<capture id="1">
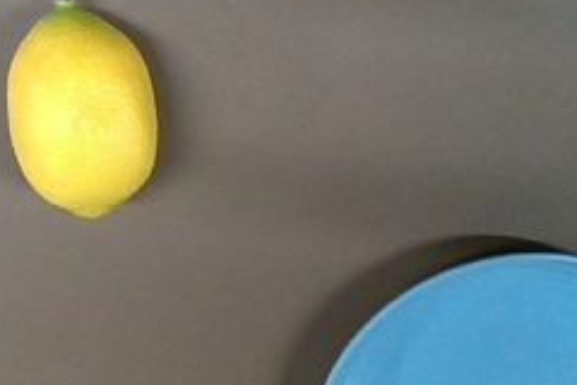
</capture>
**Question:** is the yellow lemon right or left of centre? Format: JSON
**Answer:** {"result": "left"}

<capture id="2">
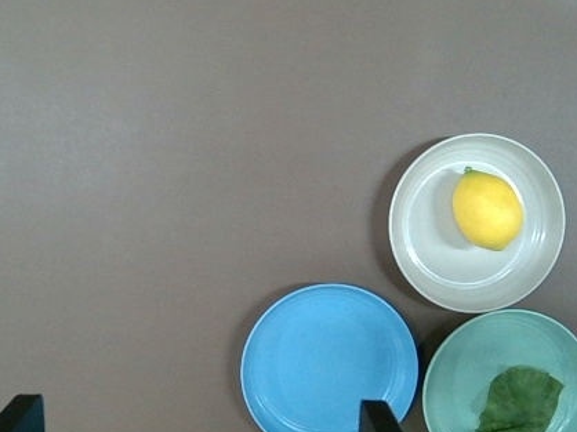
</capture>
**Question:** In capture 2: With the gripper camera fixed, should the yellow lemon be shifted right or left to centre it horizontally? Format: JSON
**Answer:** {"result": "left"}

